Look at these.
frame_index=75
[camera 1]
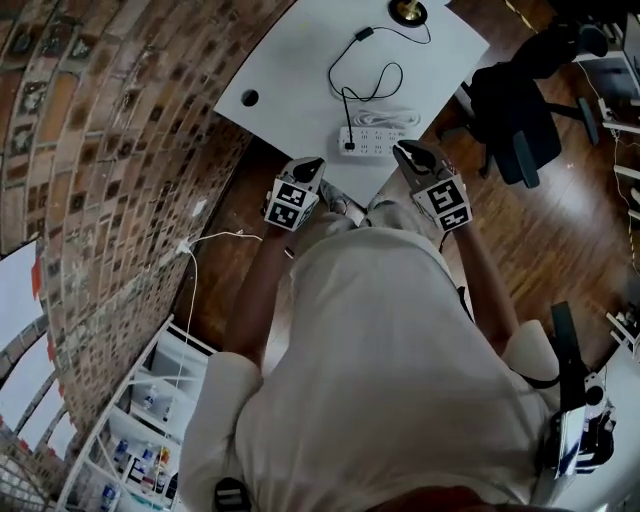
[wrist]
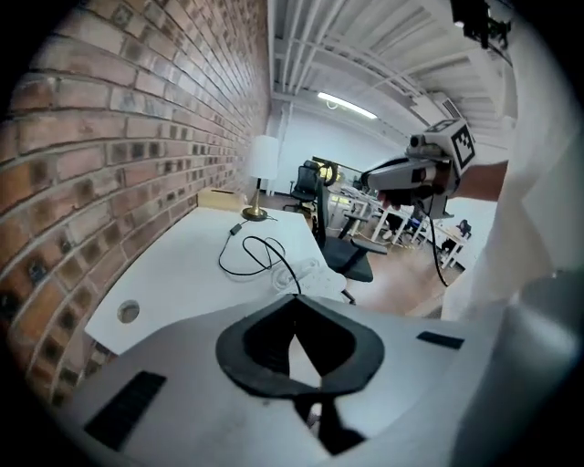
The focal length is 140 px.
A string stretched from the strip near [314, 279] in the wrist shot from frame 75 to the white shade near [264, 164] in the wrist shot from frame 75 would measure 46.5 centimeters.
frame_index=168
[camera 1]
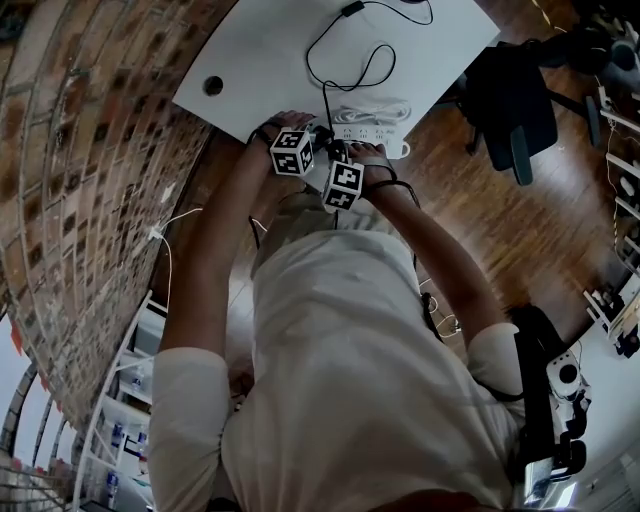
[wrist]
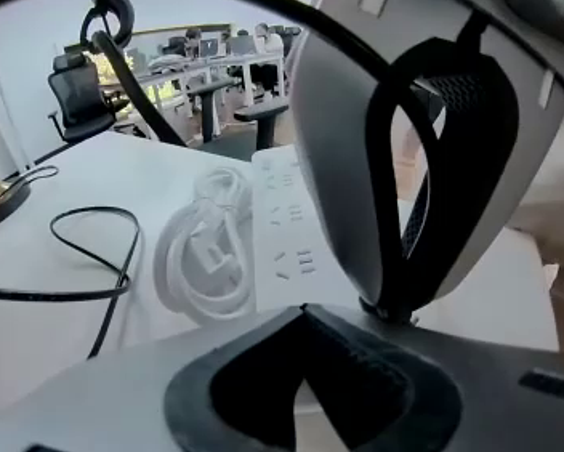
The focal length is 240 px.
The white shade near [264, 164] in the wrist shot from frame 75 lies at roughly 52.1 centimeters from the camera.
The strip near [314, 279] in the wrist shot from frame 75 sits 37.8 centimeters from the camera.
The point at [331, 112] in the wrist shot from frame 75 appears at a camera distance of 254.3 centimeters.
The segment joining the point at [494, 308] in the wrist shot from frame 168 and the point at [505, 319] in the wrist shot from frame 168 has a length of 1.1 centimeters.
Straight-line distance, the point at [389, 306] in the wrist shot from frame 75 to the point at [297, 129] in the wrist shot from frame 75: 390.5 centimeters.
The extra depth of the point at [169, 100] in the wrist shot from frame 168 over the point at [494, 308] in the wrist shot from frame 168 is 278.4 centimeters.
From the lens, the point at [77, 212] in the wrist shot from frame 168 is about 24.0 centimeters away.
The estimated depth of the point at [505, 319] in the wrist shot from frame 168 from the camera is 11.8 centimeters.
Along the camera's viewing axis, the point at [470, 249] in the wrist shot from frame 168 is 8.8 centimeters out.
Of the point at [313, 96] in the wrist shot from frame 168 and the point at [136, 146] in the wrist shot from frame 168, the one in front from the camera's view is the point at [313, 96] in the wrist shot from frame 168.
